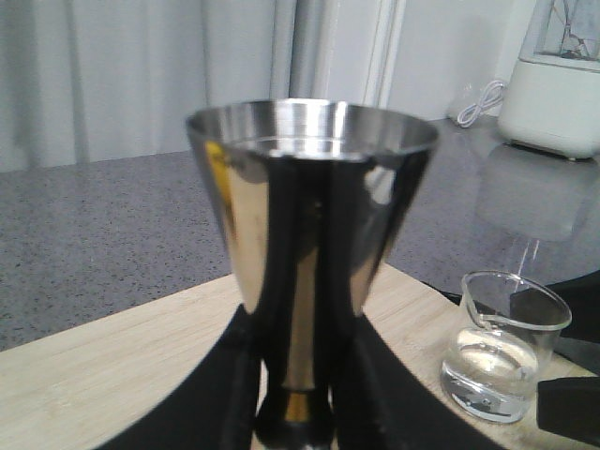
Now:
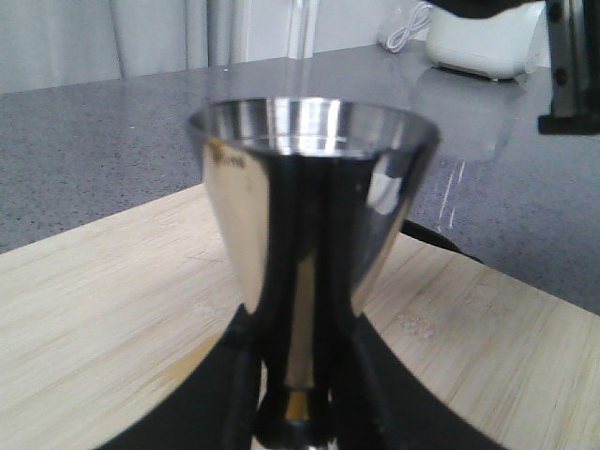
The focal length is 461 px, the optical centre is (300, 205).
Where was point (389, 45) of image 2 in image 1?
[459, 120]
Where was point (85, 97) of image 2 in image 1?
[178, 165]
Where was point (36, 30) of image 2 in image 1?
[142, 106]
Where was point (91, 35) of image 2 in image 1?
[187, 110]
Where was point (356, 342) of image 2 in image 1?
on the gripper
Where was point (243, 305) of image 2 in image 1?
on the gripper
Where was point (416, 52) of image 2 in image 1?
[488, 127]
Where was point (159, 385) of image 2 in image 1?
out of view
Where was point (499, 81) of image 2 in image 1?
[576, 160]
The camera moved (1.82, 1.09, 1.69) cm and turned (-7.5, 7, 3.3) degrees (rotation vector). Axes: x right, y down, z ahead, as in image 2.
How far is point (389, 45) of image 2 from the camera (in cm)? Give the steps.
In image 1: (459, 120)
Lens distortion: small
Corrected for the turn = (459, 120) rotated by (7.5, -7, -3.3) degrees = (396, 52)
Shift in x = 396 - 389 = 7 px, too small to triangulate
Depth: about 106.9 cm
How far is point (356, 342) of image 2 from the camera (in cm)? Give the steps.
In image 1: it moves with the camera, so can't triangulate
Depth: about 9.2 cm
